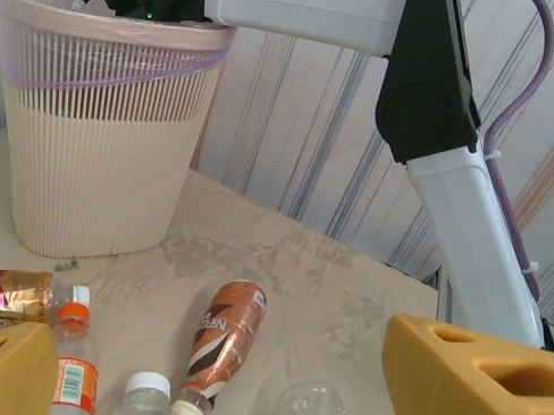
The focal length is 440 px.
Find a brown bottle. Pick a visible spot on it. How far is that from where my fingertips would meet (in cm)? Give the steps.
Where the fingertips would meet: pixel (216, 337), depth ≈ 9.4 cm
Brown bottle: pixel (233, 318), depth ≈ 44.8 cm
Ahead = object depth − fingertip depth = 44.8 − 9.4 = 35.4 cm
Right of the fingertips ≈ 2.1 cm
Down from the fingertips ≈ 10.9 cm
Total distance = √(ahead² + right² + down²) = √(35.4² + 2.1² + 10.9²) = 37.1 cm
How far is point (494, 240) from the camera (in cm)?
35.5
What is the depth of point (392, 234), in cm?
73.9
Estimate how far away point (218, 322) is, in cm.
44.4
